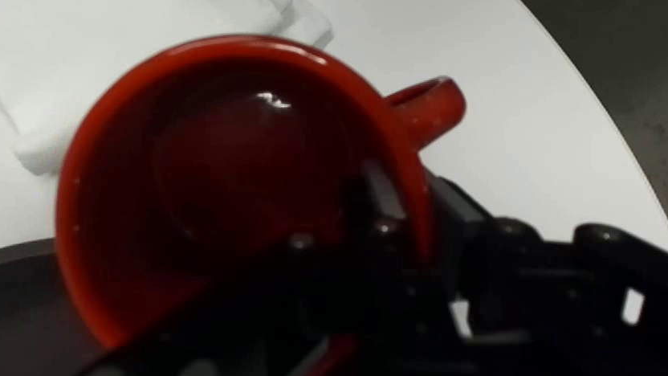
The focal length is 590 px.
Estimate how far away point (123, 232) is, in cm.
18.2
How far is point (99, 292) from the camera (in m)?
0.163
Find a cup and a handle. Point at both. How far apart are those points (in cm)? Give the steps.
Cup: at (225, 139), depth ≈ 20.2 cm
Handle: at (428, 104), depth ≈ 18.3 cm
Offset across the image ≈ 6.6 cm
Depth offset = 20.2 - 18.3 = 1.9 cm
Distance = sqrt(offset across the image^2 + depth offset^2) = sqrt(6.6^2 + 1.9^2) = 6.9 cm
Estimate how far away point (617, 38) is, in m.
1.062
